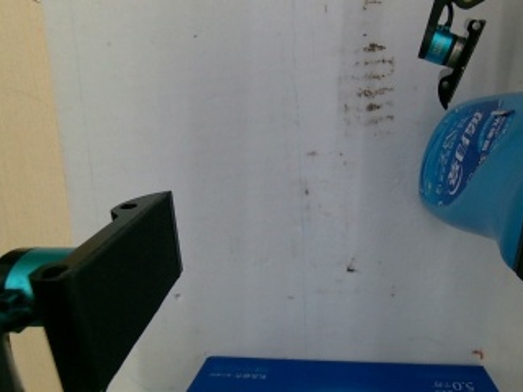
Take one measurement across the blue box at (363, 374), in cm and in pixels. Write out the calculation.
Physical size ~ 24.2 cm
Endpoints: (198, 374), (486, 374)
Apparent size = 486 - 198 = 288 px
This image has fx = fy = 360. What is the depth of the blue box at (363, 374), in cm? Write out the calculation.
Distance = focal length * physical size / apparent size = 360 * 24.2 / 288 = 30.2 cm
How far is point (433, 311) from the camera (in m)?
0.305
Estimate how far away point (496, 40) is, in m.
0.270
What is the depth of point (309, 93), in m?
0.283
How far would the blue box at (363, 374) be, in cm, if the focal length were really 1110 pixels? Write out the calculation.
Distance = focal length * physical size / apparent size = 1110 * 24.2 / 288 = 93.3 cm
